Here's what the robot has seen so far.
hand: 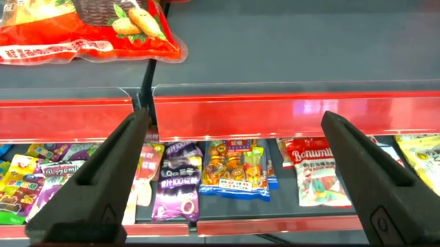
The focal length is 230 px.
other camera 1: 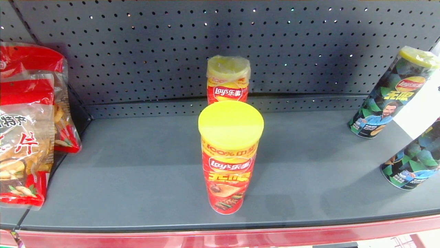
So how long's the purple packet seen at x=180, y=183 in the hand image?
Around 5 inches

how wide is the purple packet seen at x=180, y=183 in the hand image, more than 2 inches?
Yep

